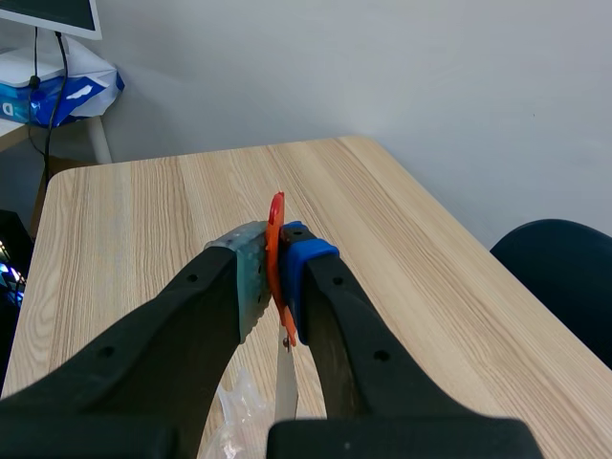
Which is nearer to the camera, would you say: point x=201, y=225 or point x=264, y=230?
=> point x=264, y=230
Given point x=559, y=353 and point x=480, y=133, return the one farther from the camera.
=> point x=480, y=133
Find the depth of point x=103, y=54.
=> 82.0 cm
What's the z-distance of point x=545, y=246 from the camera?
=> 50.5 cm
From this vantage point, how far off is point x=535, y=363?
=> 41.2 cm
